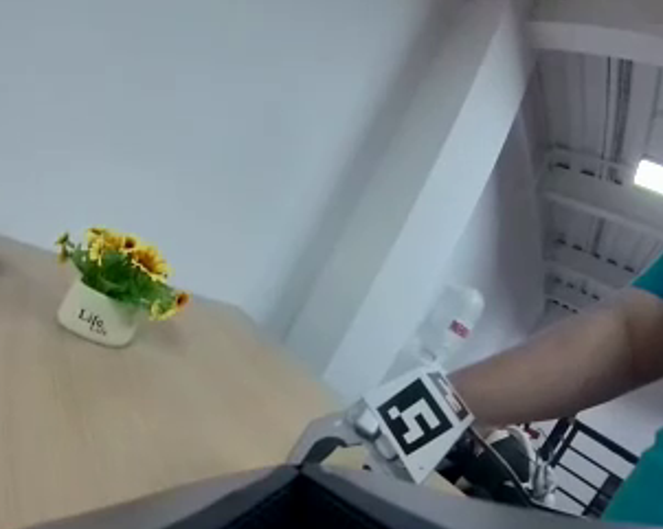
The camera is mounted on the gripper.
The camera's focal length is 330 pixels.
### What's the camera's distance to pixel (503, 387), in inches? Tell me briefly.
The depth of pixel (503, 387) is 13.2 in.

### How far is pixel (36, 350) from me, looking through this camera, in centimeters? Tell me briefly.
The z-distance from the camera to pixel (36, 350) is 31.3 cm.

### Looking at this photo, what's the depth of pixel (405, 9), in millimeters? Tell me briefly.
The z-distance from the camera to pixel (405, 9) is 1204 mm.

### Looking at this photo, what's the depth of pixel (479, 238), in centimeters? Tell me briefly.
From where the picture was taken, pixel (479, 238) is about 247.7 cm away.

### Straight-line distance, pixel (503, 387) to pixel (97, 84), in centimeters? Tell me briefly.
The distance from pixel (503, 387) to pixel (97, 84) is 96.0 cm.

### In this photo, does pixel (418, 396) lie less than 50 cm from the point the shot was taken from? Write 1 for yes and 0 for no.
1

